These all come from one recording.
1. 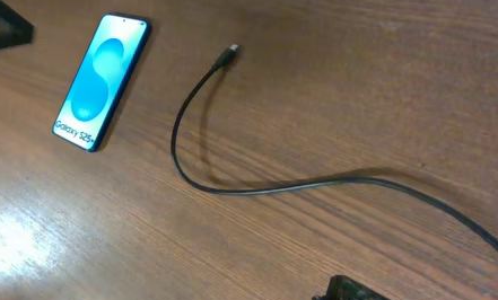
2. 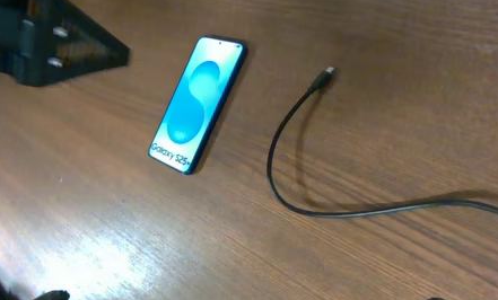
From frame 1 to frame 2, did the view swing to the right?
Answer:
No.
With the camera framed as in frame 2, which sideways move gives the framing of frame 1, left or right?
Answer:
Right.
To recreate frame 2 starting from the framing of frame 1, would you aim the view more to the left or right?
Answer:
Left.
